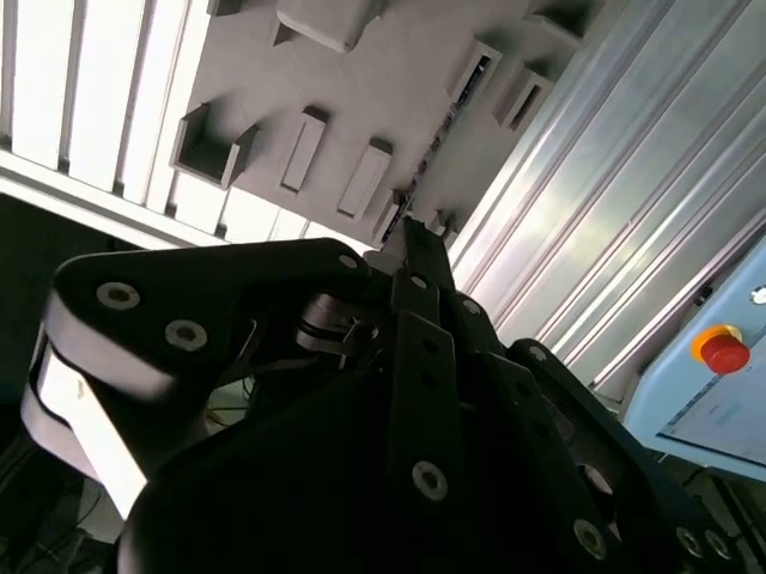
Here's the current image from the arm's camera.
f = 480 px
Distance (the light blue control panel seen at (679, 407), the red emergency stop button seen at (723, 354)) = 76 millimeters
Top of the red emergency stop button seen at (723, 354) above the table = 57 millimeters
